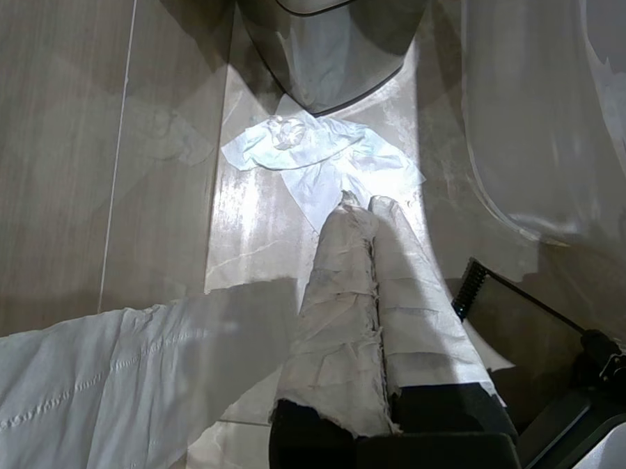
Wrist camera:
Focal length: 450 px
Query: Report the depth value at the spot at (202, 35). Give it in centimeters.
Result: In camera coordinates, the spot at (202, 35) has a depth of 53 cm.
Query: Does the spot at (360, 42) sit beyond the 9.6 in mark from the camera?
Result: Yep
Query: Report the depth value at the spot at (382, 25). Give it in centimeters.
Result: Relative to the camera, the spot at (382, 25) sits at a depth of 44 cm.
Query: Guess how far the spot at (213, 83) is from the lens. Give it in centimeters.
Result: Looking through the camera, the spot at (213, 83) is about 60 cm away.
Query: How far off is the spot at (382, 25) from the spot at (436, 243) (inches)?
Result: Measured point to point, the spot at (436, 243) and the spot at (382, 25) are 12 in apart.
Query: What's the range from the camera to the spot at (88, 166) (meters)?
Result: The range from the camera to the spot at (88, 166) is 0.33 m.
